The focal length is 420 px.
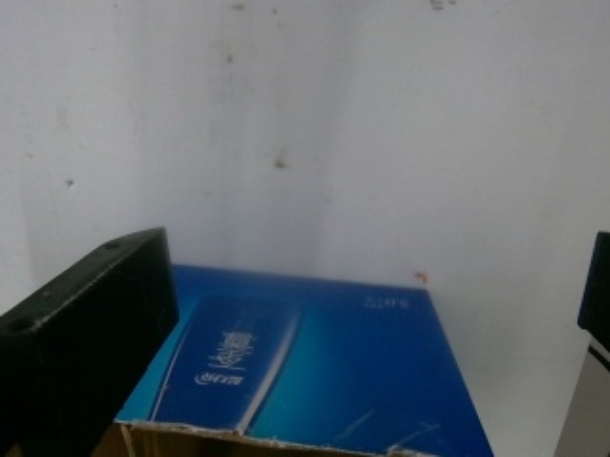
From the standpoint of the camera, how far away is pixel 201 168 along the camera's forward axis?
302 millimetres

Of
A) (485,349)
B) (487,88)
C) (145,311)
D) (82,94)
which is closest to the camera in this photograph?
(145,311)

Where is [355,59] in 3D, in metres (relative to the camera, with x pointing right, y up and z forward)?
(0.033, 0.111, 0.269)

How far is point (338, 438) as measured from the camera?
0.554 feet

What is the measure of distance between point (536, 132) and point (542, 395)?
0.223 m

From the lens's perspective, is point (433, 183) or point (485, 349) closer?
point (433, 183)

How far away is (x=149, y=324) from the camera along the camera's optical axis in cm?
8.8

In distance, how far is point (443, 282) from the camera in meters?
0.313

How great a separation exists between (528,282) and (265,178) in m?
0.215

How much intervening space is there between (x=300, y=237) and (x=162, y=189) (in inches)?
4.16

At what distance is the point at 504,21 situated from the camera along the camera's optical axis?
0.831 ft

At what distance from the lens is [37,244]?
33.3cm

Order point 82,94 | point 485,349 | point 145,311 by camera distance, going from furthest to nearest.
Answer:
point 485,349
point 82,94
point 145,311

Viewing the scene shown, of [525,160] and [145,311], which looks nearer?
[145,311]

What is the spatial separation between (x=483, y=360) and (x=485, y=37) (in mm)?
247

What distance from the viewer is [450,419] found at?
0.184m

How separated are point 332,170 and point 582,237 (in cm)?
19.2

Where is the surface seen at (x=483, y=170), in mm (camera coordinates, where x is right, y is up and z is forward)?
(126, 41, 283)

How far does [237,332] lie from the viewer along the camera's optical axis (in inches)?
9.43

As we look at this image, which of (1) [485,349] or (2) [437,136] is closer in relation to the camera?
(2) [437,136]

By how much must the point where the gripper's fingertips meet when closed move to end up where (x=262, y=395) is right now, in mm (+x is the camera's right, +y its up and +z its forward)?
(-37, -69, 78)

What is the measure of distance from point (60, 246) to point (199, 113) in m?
0.154

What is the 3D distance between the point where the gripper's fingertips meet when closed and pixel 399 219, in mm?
195

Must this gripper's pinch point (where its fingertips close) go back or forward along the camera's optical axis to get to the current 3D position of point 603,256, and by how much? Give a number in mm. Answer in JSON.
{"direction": "back", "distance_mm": 31}

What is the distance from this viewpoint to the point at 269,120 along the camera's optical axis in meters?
0.287

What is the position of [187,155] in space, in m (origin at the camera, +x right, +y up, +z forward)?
(-0.082, 0.052, 0.300)

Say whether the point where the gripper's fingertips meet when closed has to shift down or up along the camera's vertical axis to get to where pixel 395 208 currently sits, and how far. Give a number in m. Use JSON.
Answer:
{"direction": "up", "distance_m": 0.022}
